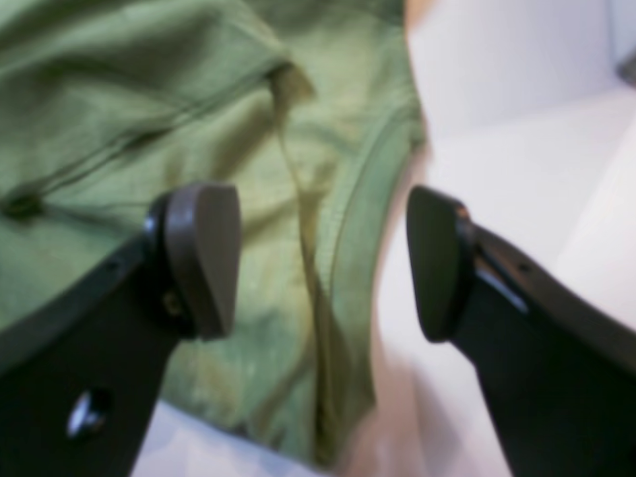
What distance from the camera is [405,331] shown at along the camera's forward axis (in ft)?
0.593

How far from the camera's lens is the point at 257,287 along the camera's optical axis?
17.8 centimetres

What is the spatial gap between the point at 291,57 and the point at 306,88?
0.069 ft

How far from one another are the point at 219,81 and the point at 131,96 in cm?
4.7

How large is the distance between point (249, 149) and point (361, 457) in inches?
6.33

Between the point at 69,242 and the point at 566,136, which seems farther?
the point at 566,136

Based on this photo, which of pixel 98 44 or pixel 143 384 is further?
pixel 98 44

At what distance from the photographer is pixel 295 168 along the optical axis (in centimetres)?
20.1

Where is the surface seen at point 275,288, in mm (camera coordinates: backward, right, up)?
(-178, -20, -24)

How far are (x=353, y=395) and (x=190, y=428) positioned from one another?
0.244 ft

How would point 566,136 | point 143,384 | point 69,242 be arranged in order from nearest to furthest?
point 143,384
point 69,242
point 566,136

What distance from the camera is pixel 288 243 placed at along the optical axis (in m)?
0.185

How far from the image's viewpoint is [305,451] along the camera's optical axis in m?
0.162

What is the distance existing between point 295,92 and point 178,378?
0.163 metres

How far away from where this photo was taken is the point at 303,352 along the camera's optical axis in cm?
17.0

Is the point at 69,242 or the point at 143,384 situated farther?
the point at 69,242

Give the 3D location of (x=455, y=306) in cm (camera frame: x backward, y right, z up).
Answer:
(-8.5, 3.2, -1.6)

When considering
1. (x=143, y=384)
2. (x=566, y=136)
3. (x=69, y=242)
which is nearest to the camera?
(x=143, y=384)

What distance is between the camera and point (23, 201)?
163 mm

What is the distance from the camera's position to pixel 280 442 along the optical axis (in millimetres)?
163

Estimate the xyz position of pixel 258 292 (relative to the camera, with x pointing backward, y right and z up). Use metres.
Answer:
(-0.177, -0.028, -0.026)

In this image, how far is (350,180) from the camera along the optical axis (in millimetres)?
201
